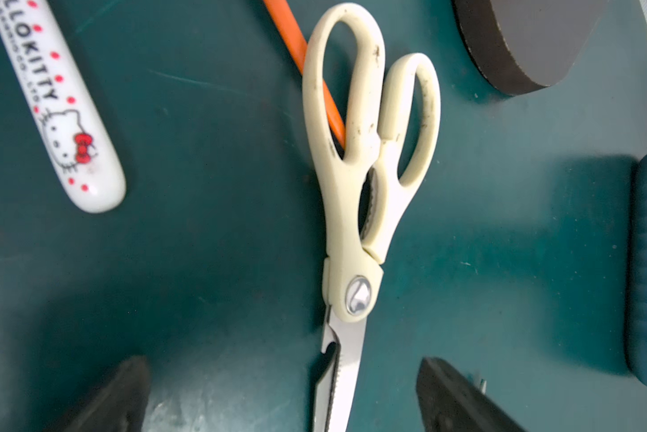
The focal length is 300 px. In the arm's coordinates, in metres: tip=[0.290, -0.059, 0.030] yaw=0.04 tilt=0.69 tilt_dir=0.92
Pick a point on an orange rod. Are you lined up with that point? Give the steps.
Orange rod: at (290, 31)
Where the gripper would land if lowered vertically: (257, 350)
Error right in the image ≈ 0.011 m
Error up in the image ≈ 0.116 m
Image right, in the arm's axes = (cos(yaw), sin(yaw)) = (cos(0.04), sin(0.04)) = (0.999, 0.040)
Image up, in the arm's axes = (-sin(yaw), cos(yaw)) = (-0.040, 0.999)
Move = error right * image right + error up * image up = 0.011 * (0.999, 0.040) + 0.116 * (-0.040, 0.999) = (0.006, 0.116) m
Target = tip + move = (0.290, -0.059) + (0.006, 0.116) = (0.296, 0.057) m
Length of the move = sqrt(0.006^2 + 0.116^2) = 0.116 m
Lined up (within 0.02 m)? 0.116 >= 0.02, so no
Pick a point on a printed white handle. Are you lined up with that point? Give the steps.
Printed white handle: at (70, 126)
Where the gripper would land if lowered vertically: (257, 350)
Error right in the image ≈ -0.059 m
Error up in the image ≈ 0.069 m
Image right, in the arm's axes = (cos(yaw), sin(yaw)) = (cos(0.04), sin(0.04)) = (0.999, 0.040)
Image up, in the arm's axes = (-sin(yaw), cos(yaw)) = (-0.040, 0.999)
Move = error right * image right + error up * image up = -0.059 * (0.999, 0.040) + 0.069 * (-0.040, 0.999) = (-0.062, 0.067) m
Target = tip + move = (0.290, -0.059) + (-0.062, 0.067) = (0.228, 0.008) m
Length of the move = sqrt((-0.062)^2 + 0.067^2) = 0.091 m
Lined up (within 0.02 m)? 0.091 >= 0.02, so no
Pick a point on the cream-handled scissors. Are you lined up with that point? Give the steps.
Cream-handled scissors: at (373, 137)
Where the gripper would land if lowered vertically: (257, 350)
Error right in the image ≈ 0.045 m
Error up in the image ≈ 0.078 m
Image right, in the arm's axes = (cos(yaw), sin(yaw)) = (cos(0.04), sin(0.04)) = (0.999, 0.040)
Image up, in the arm's axes = (-sin(yaw), cos(yaw)) = (-0.040, 0.999)
Move = error right * image right + error up * image up = 0.045 * (0.999, 0.040) + 0.078 * (-0.040, 0.999) = (0.042, 0.080) m
Target = tip + move = (0.290, -0.059) + (0.042, 0.080) = (0.332, 0.021) m
Length of the move = sqrt(0.042^2 + 0.080^2) = 0.090 m
Lined up (within 0.02 m)? 0.090 >= 0.02, so no
